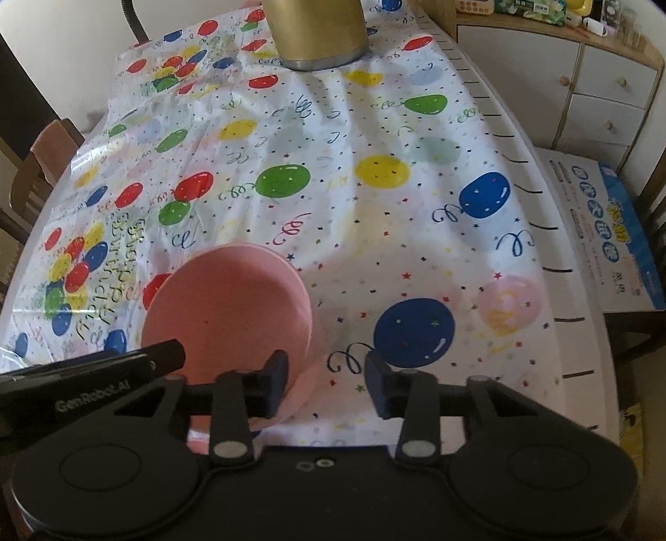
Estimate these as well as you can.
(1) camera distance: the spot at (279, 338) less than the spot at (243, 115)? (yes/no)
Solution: yes
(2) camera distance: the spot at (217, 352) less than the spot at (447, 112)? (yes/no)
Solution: yes
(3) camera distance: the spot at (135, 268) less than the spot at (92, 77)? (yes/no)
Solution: yes
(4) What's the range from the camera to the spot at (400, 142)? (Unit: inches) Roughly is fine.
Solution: 11 inches
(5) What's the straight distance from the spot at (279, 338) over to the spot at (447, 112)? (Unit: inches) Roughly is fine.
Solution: 11 inches
